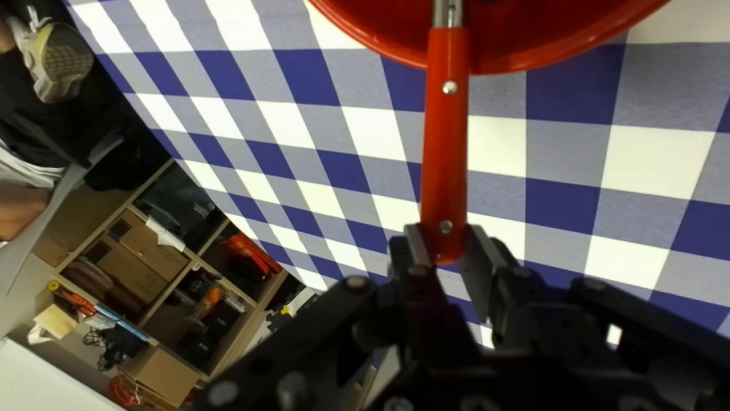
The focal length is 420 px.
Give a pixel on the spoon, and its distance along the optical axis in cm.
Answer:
[445,142], 15.4 cm

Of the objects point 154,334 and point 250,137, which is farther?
point 154,334

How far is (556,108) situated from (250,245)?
183.4cm

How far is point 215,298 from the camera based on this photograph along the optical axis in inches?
72.89

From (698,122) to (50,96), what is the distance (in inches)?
50.87

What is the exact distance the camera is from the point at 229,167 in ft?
1.435

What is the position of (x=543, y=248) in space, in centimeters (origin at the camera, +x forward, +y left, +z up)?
(29.7, -12.7, -3.1)

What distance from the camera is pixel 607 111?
0.203 m

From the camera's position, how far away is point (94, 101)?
1.166m

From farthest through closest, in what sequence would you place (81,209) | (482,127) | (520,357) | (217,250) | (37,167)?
(217,250) → (81,209) → (37,167) → (482,127) → (520,357)

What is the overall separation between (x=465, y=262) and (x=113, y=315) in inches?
69.68

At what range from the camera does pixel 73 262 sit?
5.327 ft

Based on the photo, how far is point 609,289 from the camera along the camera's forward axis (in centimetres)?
12.1

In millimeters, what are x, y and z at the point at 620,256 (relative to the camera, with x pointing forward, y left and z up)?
(268, -164, -33)

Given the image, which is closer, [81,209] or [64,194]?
[64,194]

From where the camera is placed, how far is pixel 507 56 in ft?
0.501

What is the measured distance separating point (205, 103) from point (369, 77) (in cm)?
18.3

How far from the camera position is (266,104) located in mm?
328
